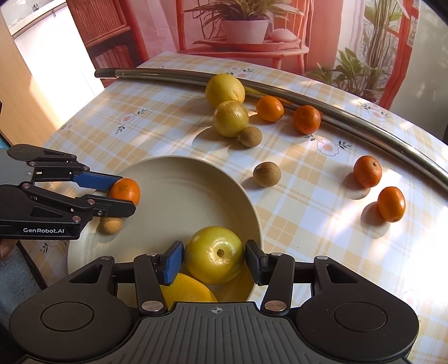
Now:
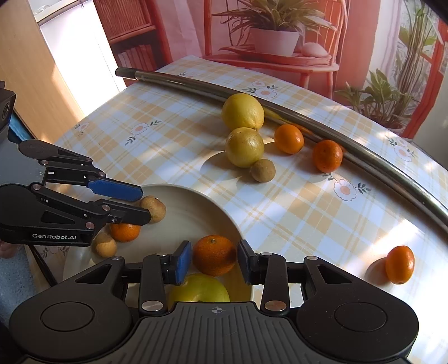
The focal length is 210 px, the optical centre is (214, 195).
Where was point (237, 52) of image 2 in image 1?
[210, 44]
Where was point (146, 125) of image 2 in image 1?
[133, 114]
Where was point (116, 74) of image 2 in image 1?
[95, 76]
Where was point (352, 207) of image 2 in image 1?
[337, 161]
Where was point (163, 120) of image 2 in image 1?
[149, 108]
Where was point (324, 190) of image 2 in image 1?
[308, 149]
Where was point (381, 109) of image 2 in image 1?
[354, 85]
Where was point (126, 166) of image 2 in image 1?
[120, 151]
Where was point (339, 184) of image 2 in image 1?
[322, 143]
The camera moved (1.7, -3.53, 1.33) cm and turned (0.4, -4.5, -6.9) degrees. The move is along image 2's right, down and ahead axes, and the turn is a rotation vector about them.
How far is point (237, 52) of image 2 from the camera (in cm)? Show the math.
Match in image 1: (210, 44)
Lens distortion: too large to triangulate
Depth ~ 51.9 cm
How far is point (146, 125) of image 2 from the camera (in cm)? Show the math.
Match in image 1: (133, 114)
Lens distortion: too large to triangulate
Depth ~ 32.8 cm
